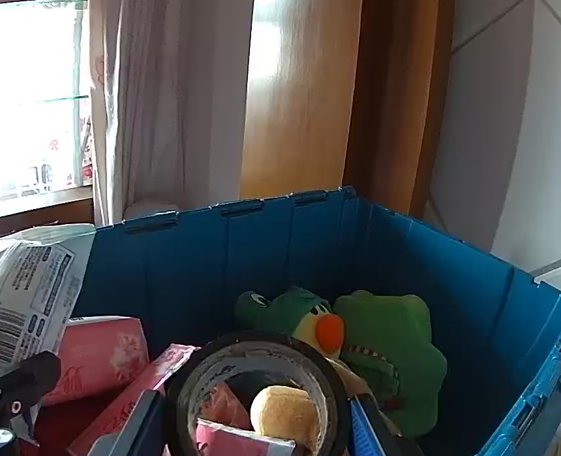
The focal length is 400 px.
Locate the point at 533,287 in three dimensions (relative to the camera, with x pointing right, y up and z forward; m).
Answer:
(0.312, -0.058, 0.419)

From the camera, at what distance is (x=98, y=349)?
258 mm

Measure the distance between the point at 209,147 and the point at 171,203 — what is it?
0.817 ft

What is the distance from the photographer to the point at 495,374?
1.481 ft

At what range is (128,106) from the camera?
1.172 m

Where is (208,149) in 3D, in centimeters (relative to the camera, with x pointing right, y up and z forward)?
(-24.6, 27.8, 136.9)

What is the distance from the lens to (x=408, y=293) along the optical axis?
557 millimetres

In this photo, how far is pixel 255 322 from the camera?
43.7cm

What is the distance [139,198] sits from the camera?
1407 millimetres

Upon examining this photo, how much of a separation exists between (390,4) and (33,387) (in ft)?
2.380

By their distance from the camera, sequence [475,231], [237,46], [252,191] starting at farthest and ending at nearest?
[237,46] > [252,191] > [475,231]

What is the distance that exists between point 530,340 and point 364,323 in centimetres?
22.2

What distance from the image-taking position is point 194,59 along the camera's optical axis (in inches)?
52.76

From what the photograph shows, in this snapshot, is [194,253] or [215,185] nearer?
[194,253]

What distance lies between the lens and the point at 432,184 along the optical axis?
731 millimetres

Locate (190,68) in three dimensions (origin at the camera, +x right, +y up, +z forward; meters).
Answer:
(-0.314, 0.589, 1.358)

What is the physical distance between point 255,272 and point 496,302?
31.8 cm

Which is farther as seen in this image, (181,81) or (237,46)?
(181,81)

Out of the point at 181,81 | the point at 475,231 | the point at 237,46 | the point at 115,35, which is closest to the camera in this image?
the point at 475,231

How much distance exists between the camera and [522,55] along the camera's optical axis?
545mm

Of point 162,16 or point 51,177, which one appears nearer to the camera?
point 162,16

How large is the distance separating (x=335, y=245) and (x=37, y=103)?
4.362ft

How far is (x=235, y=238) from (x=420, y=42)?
1.451ft
